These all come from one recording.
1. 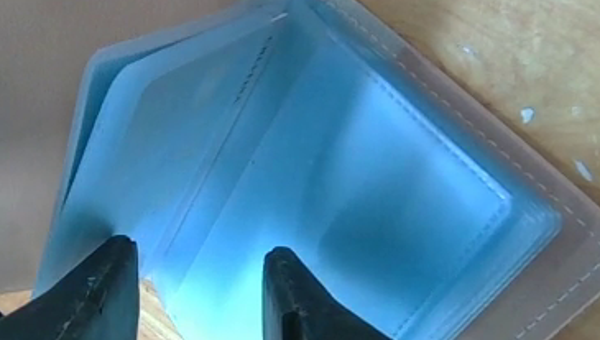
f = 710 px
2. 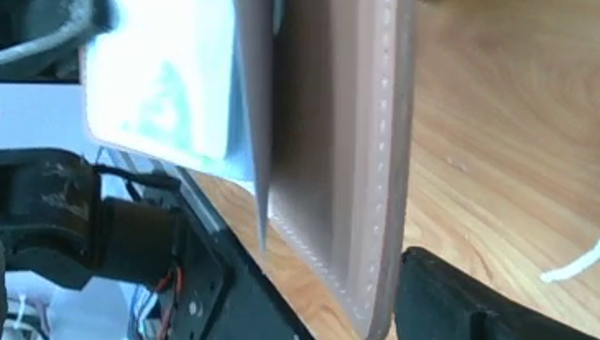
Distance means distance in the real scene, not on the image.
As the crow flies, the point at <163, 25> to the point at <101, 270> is 36 cm.
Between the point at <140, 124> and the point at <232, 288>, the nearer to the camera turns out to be the point at <140, 124>.
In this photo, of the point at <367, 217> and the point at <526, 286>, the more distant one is the point at <526, 286>.
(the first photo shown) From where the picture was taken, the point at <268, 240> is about 16 cm away.
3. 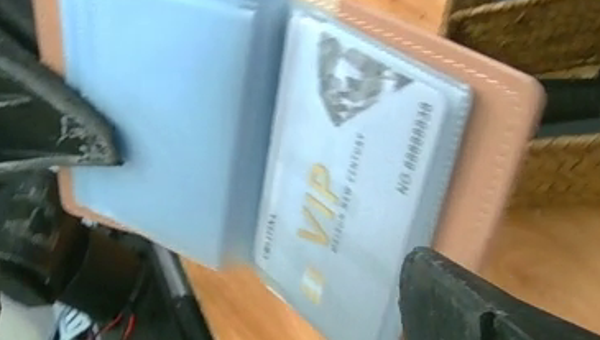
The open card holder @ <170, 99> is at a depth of 21 cm.
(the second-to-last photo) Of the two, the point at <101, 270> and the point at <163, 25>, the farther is the point at <101, 270>.
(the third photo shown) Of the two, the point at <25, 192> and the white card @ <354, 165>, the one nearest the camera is the white card @ <354, 165>.
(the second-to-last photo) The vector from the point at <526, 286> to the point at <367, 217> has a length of 19 cm.
